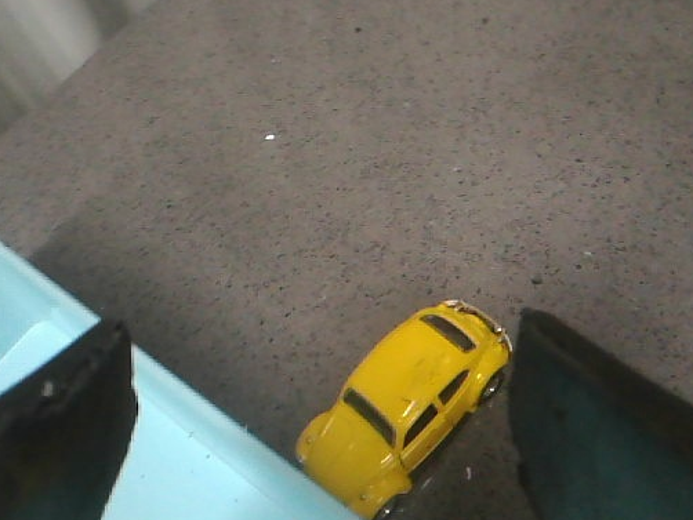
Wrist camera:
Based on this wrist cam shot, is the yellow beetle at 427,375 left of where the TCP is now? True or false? false
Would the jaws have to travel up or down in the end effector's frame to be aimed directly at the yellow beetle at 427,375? down
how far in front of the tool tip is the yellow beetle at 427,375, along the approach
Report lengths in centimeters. approx. 14.0 cm
